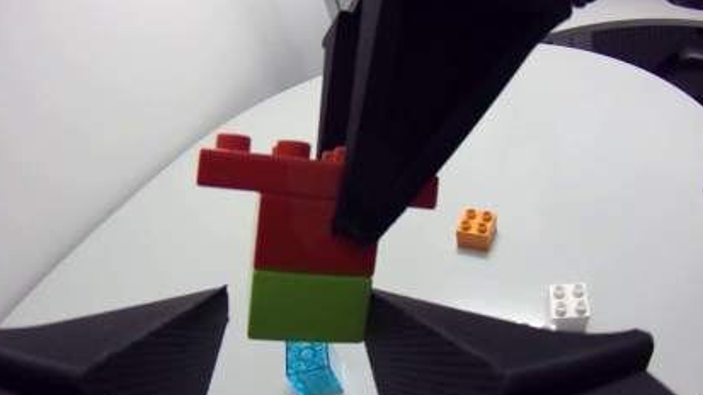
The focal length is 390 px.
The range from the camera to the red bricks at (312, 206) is 9.5 centimetres.
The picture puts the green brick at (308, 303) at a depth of 9.6 centimetres.
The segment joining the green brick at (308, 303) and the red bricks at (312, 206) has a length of 2.5 centimetres.
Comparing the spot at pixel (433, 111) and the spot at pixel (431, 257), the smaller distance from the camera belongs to the spot at pixel (433, 111).
